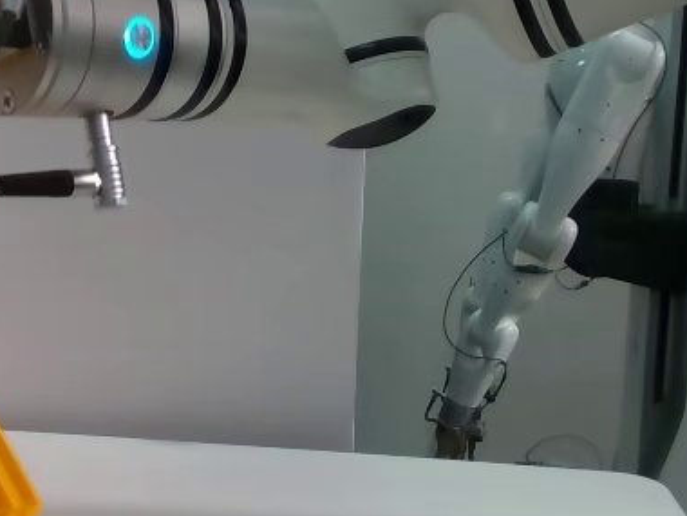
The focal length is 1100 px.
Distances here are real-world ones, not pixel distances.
### Calculate the distance from pixel (6, 506) to pixel (306, 375).
around 0.37 m

### Tell me the distance from the camera to pixel (429, 268).
around 2.31 m

### Tell me the distance from the camera to pixel (574, 133).
around 1.86 m

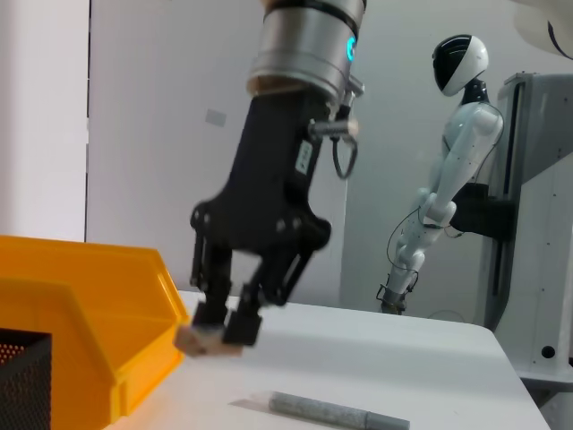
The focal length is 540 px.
### Calculate the distance from pixel (370, 223) to the white desk at (402, 358).
around 1.76 m

### Tell me the distance from the camera to the white desk at (402, 358).
around 0.57 m

### Tell me the distance from the camera to pixel (396, 216).
around 2.30 m

